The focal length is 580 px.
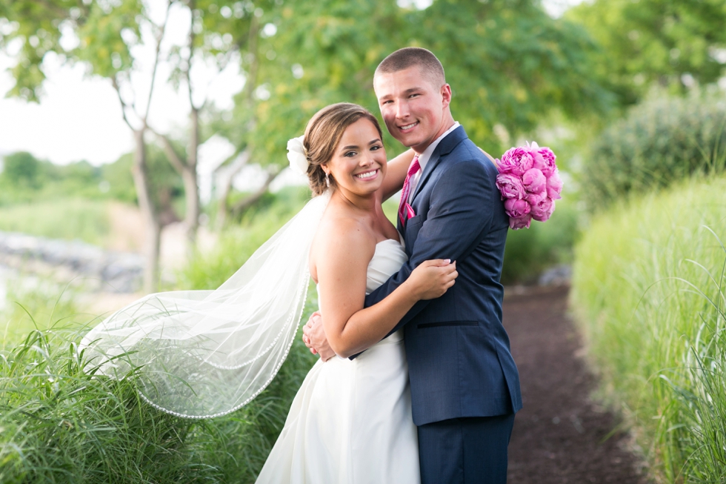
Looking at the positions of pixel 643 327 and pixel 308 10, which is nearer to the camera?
pixel 643 327

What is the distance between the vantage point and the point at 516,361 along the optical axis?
7.29 meters

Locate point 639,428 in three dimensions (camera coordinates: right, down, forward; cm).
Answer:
(210, 141, 440)

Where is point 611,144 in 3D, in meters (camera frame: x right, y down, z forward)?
(4.45, -1.74, 10.41)

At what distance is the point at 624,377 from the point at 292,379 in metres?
2.79

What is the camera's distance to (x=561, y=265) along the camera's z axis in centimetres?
1523

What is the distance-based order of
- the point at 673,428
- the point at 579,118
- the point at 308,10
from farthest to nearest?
the point at 579,118 → the point at 308,10 → the point at 673,428

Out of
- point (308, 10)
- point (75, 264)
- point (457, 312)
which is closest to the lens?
point (457, 312)

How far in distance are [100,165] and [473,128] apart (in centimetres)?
3290

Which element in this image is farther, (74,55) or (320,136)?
(74,55)

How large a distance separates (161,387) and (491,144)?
7930mm

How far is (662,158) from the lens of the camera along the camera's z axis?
891 centimetres

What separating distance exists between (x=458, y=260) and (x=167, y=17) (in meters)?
9.92

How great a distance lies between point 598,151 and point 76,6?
34.0 feet

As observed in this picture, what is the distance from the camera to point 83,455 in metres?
2.20

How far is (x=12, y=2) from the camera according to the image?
10758 millimetres

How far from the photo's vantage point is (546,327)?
9039mm

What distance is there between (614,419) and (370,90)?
19.7 ft

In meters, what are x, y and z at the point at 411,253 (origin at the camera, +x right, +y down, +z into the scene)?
(0.21, 0.05, 2.55)

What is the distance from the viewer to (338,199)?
2703 millimetres

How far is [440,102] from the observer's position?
269 cm

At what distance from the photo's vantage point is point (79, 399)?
234cm

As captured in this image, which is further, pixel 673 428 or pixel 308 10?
pixel 308 10
